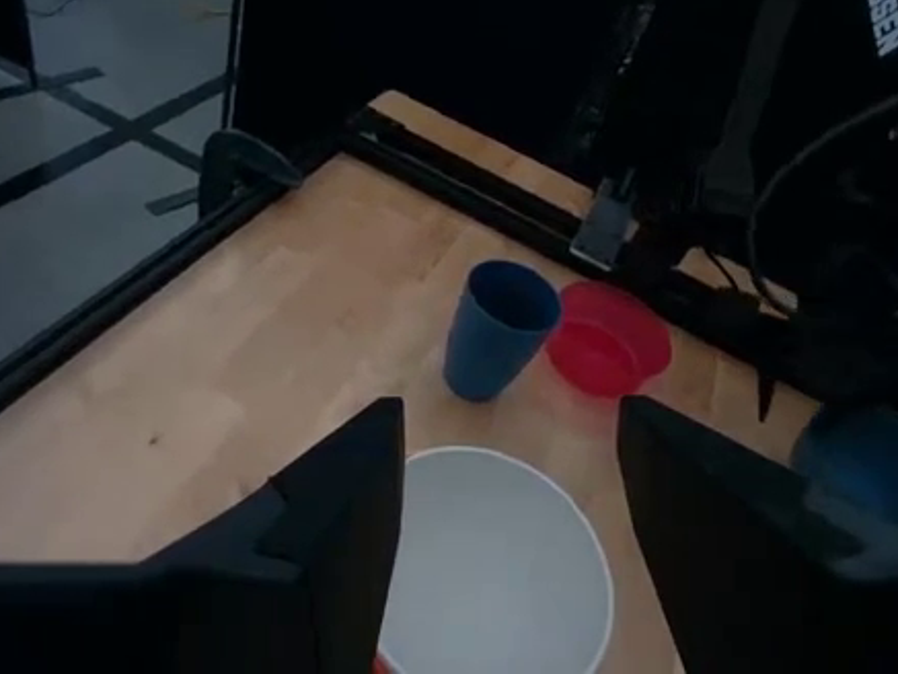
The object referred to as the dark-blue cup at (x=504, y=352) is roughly 11.5cm long.
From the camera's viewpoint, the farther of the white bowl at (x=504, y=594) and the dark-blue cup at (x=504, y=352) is the dark-blue cup.
